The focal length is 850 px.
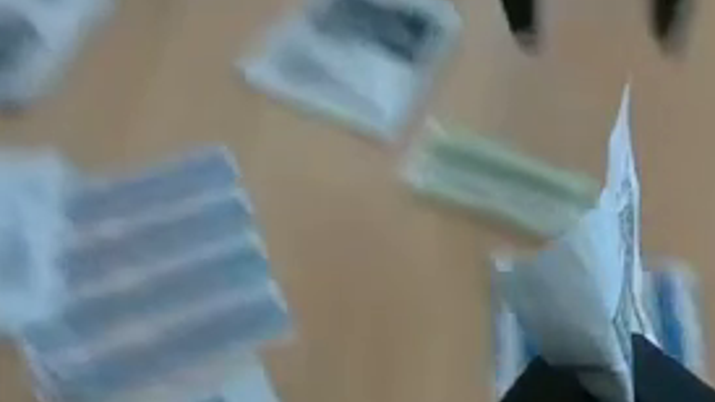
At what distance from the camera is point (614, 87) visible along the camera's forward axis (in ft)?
0.82

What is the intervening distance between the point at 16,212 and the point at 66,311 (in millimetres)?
33

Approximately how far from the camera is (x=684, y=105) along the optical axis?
0.808ft

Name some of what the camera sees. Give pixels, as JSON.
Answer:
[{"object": "white packet", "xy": [604, 304]}]

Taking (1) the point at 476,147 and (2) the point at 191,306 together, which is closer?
(2) the point at 191,306

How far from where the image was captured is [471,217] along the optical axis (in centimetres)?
22.9

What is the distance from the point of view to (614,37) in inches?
10.32

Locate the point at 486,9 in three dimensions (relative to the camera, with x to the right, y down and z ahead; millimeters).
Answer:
(42, -61, 271)

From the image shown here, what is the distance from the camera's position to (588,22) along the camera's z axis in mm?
266

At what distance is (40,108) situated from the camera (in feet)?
0.84

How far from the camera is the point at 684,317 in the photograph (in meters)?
0.21

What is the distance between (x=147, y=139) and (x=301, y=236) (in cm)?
5.3

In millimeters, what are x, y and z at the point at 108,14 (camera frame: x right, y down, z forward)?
(-72, -55, 276)

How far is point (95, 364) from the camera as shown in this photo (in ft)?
0.70

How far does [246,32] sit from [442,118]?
0.217 ft

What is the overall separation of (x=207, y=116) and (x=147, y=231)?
39 mm

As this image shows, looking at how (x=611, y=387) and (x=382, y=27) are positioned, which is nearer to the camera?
(x=611, y=387)

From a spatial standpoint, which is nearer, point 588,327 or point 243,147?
point 588,327
